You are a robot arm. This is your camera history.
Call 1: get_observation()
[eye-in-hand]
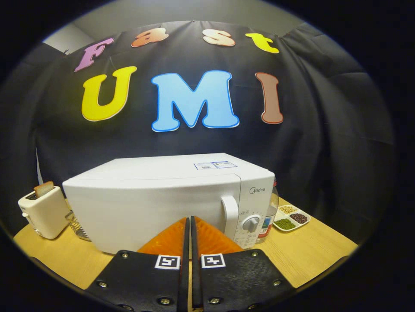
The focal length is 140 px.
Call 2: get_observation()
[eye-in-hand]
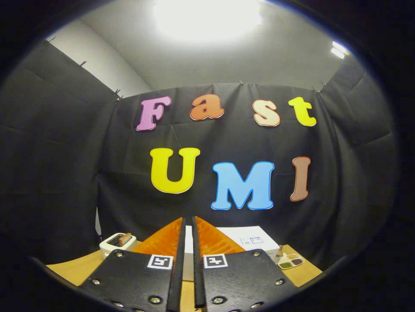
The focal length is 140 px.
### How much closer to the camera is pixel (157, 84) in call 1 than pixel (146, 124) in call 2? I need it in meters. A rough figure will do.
0.41

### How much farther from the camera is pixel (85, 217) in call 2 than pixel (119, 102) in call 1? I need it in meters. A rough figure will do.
0.14

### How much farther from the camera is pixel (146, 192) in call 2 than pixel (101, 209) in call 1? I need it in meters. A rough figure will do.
0.59

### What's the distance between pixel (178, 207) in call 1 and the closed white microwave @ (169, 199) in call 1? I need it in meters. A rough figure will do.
0.02

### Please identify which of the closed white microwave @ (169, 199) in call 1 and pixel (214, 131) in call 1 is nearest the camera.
closed white microwave @ (169, 199) in call 1

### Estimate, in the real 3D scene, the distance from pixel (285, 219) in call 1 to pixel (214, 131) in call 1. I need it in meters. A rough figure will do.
0.46

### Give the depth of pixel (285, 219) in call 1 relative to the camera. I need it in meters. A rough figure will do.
0.39

